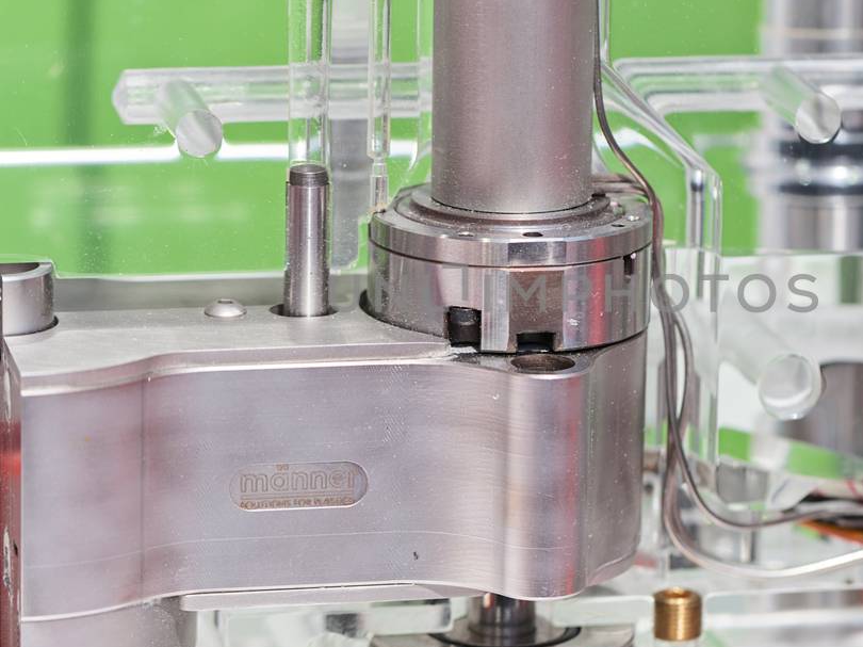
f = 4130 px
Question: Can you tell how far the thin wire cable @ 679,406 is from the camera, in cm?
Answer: Maybe 72.7 cm.

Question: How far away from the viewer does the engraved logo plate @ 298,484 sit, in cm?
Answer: Its depth is about 67.6 cm.

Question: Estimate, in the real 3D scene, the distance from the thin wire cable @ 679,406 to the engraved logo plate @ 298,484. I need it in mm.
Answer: About 82 mm.

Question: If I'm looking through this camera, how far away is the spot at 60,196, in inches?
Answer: Depth: 27.6 in.

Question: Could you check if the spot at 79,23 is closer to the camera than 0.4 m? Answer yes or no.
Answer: no

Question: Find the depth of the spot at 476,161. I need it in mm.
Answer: The spot at 476,161 sits about 676 mm away.

